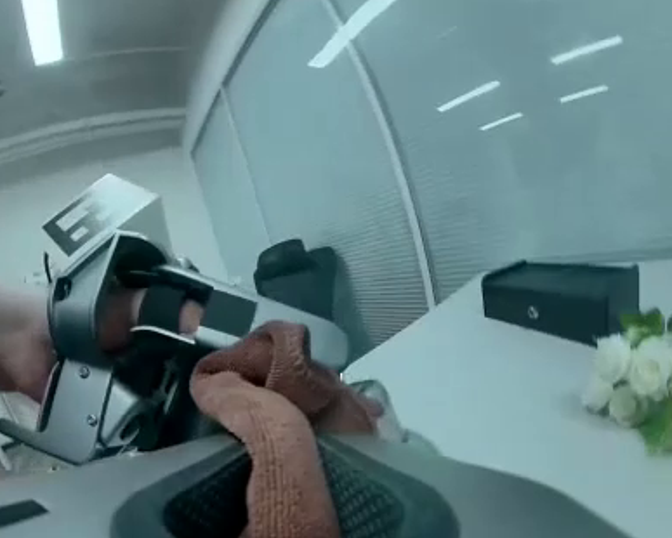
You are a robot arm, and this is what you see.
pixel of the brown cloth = [270, 389]
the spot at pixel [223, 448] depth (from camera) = 7.0 cm
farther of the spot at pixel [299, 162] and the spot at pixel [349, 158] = The spot at pixel [299, 162]
